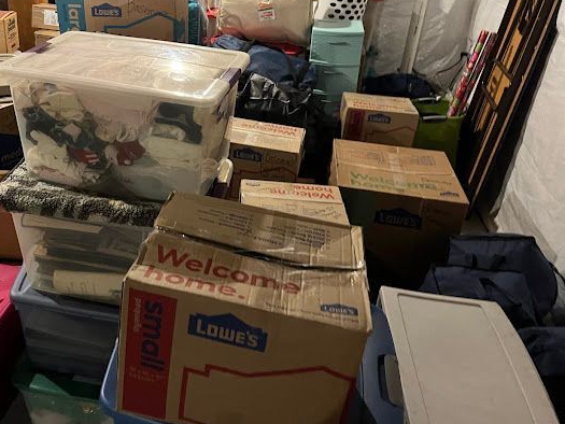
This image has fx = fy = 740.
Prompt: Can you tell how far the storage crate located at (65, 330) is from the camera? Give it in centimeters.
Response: 177.8 centimeters

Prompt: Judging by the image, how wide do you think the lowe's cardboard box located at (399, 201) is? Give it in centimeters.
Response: 50.6 centimeters

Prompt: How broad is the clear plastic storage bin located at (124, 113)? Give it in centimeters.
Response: 47.3 centimeters

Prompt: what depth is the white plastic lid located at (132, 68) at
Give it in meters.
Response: 1.686 meters

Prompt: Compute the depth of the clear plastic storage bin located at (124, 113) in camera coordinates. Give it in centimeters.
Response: 160.5 centimeters

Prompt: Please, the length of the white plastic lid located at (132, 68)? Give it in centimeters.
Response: 54.4 centimeters

